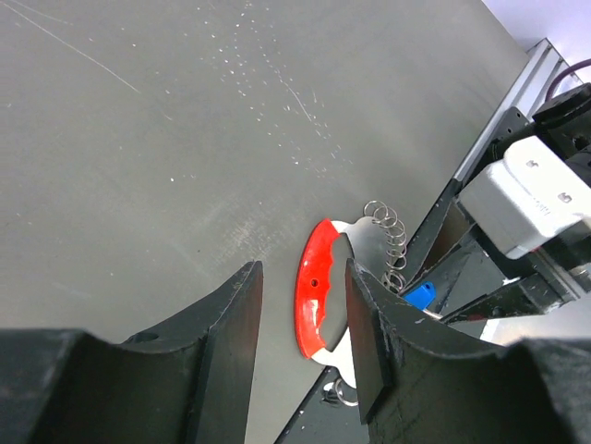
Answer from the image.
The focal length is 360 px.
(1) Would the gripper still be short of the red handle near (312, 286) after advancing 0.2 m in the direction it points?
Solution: no
